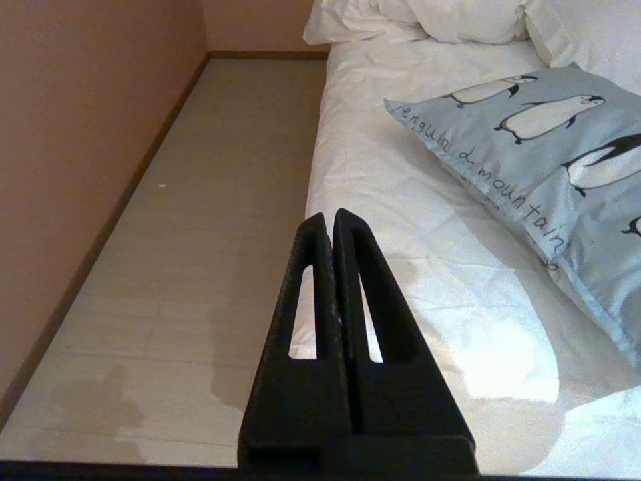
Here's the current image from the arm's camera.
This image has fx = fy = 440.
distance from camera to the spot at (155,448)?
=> 95.4 centimetres
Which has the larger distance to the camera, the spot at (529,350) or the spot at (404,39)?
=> the spot at (404,39)
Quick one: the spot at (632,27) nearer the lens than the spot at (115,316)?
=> yes
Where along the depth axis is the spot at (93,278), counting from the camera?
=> 128.6 centimetres
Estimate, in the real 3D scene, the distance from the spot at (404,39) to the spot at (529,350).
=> 90.3 centimetres
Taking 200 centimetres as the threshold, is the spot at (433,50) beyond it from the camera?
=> no
